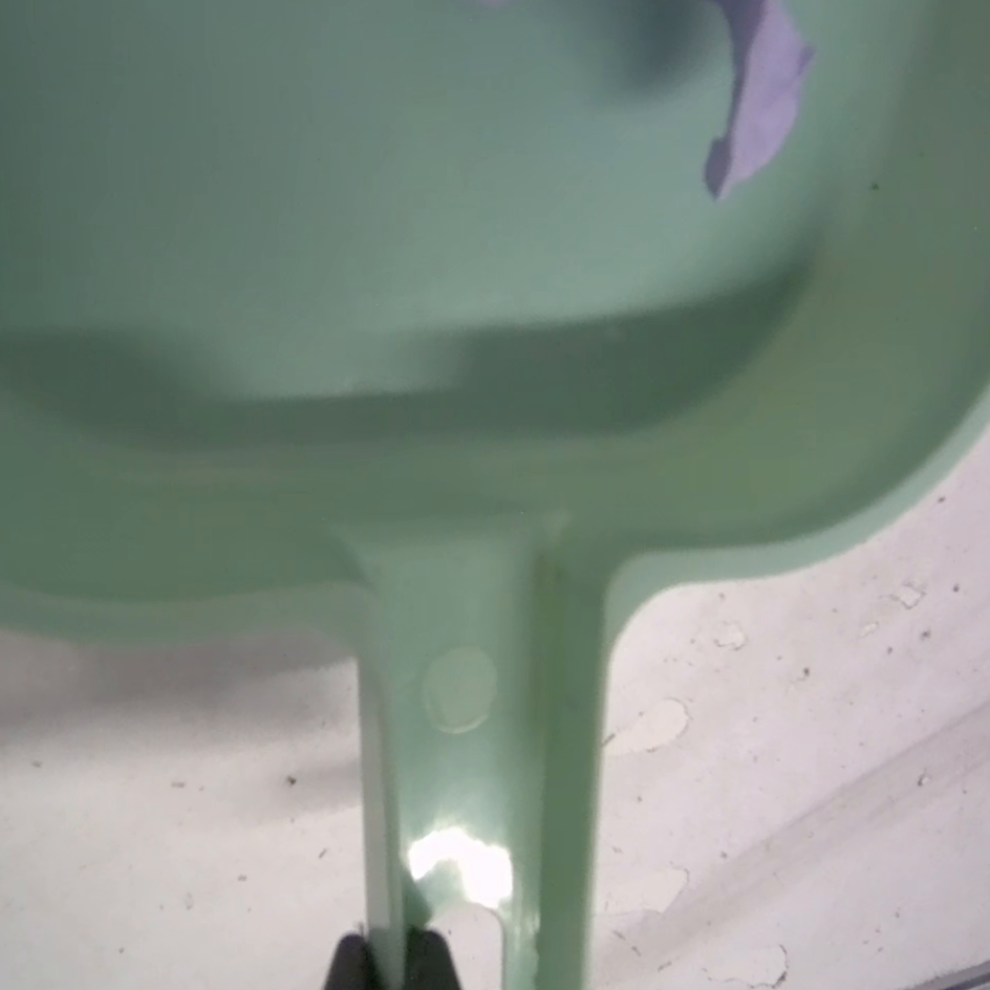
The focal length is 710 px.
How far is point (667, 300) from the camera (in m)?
0.09
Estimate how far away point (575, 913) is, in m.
0.09
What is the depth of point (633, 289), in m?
0.09
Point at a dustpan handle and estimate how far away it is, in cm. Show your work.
Location: (487, 644)
Endpoints: (367, 860), (593, 852)
Apparent size = √((593 − 367)² + (860 − 852)²) = 226 px
Physical size ≈ 2.7 cm
Depth = focal length × physical size ÷ apparent size = 710 × 2.7 ÷ 226 = 8.5 cm
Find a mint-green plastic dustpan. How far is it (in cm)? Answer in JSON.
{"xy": [193, 294], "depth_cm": 8.1}
